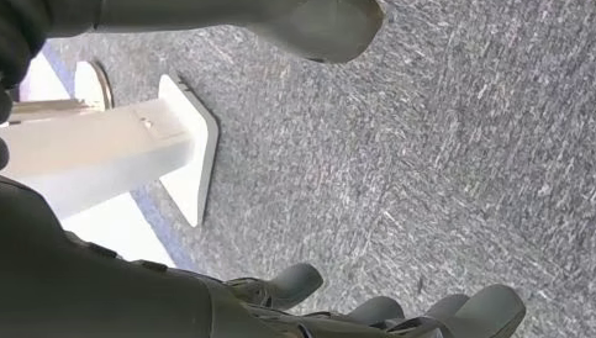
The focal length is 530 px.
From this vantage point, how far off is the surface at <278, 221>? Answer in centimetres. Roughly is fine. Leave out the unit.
126
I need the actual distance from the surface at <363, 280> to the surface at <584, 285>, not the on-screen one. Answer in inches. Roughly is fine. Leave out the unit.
18
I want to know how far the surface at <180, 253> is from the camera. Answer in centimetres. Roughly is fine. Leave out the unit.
176
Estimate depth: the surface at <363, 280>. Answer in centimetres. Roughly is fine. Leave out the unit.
104
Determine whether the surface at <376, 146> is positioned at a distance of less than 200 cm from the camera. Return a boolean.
true
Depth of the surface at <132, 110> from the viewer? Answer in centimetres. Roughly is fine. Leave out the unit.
152
